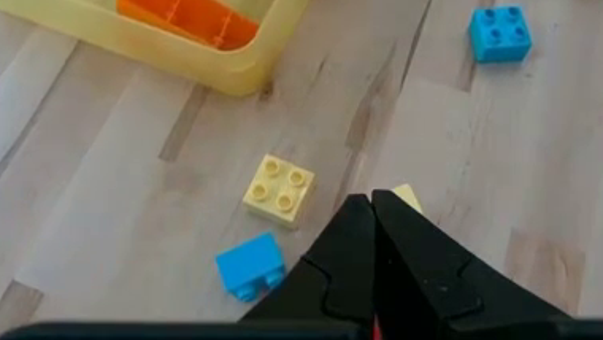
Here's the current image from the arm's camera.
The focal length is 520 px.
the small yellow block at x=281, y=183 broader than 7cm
no

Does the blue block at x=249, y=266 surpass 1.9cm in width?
yes

